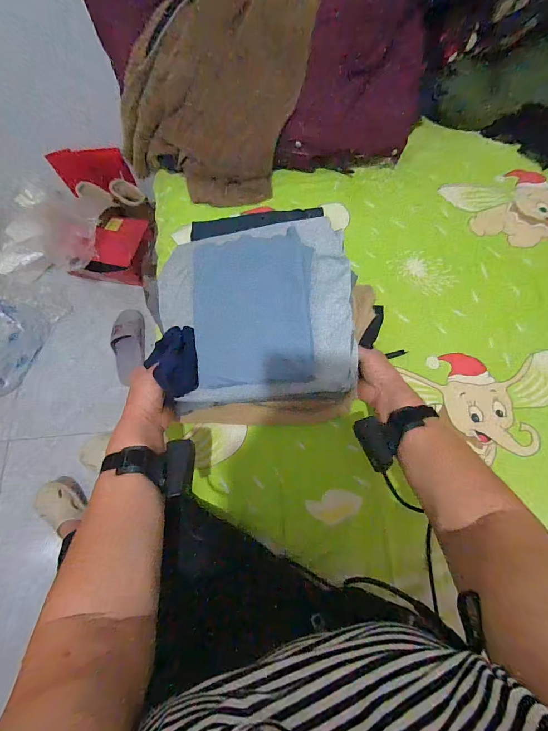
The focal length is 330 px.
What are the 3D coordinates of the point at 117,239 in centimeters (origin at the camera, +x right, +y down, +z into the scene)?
(-59.5, -47.6, 124.0)

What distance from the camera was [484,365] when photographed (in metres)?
0.588

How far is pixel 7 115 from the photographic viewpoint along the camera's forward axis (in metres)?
1.021

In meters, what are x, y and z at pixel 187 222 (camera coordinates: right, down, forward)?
(-0.182, -0.303, 0.691)

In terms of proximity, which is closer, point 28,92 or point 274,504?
point 274,504

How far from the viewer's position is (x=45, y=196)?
1.172 metres

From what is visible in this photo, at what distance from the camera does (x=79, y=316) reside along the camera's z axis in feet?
4.132

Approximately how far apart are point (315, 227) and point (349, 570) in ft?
1.585

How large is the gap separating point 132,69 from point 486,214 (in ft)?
2.572

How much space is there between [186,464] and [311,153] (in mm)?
684

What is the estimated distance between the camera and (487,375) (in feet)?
1.901

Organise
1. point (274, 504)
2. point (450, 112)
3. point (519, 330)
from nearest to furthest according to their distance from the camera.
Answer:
point (274, 504), point (519, 330), point (450, 112)

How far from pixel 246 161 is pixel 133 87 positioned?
0.884 ft

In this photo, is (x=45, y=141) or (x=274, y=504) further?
(x=45, y=141)

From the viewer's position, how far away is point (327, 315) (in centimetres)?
42.2

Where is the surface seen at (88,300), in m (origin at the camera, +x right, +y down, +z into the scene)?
(-0.724, -0.253, 1.274)

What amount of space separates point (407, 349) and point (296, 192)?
41.7 centimetres

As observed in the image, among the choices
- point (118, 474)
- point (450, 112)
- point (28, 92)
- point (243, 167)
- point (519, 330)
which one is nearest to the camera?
point (118, 474)

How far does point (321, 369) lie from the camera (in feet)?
1.394

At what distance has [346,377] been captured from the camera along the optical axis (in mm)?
424

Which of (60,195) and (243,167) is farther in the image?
(60,195)

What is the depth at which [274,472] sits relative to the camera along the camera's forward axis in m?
0.533

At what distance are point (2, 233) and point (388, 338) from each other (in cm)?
130.7
